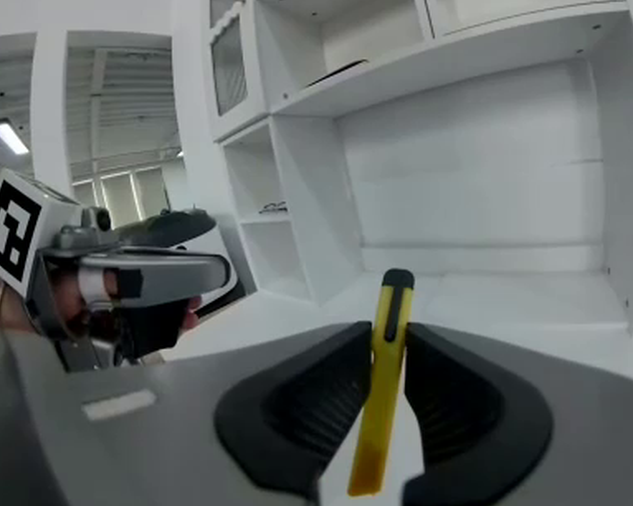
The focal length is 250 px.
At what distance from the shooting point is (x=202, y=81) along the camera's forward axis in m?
1.187

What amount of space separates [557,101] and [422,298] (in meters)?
0.562

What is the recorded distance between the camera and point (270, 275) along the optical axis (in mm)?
909

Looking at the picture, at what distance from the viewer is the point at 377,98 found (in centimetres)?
52.8

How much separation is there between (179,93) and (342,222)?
1607 millimetres

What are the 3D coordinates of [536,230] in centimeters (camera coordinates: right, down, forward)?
(50.5, -3.1, 43.6)

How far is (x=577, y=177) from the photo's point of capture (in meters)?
0.326

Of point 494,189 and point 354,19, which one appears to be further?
point 354,19

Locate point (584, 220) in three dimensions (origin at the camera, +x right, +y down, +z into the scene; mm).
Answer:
(582, -42, 347)

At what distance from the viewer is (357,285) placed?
0.755 m

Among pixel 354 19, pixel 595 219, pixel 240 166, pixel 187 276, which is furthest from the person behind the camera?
pixel 240 166

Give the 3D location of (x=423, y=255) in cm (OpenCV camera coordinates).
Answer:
(29.8, 1.4, 66.1)

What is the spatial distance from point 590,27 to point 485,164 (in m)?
0.368

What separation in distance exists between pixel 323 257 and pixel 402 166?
1.099 feet

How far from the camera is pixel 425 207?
61.9 cm

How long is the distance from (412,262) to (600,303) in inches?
19.21

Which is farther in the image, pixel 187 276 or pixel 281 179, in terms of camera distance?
pixel 281 179

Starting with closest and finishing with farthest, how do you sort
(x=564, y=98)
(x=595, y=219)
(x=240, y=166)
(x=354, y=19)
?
(x=564, y=98), (x=595, y=219), (x=354, y=19), (x=240, y=166)

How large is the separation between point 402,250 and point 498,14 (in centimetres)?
61.7

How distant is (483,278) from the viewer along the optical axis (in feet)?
1.742

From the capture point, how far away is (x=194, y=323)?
0.224 m

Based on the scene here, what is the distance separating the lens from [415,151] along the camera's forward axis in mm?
574

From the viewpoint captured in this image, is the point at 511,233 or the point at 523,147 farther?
the point at 511,233
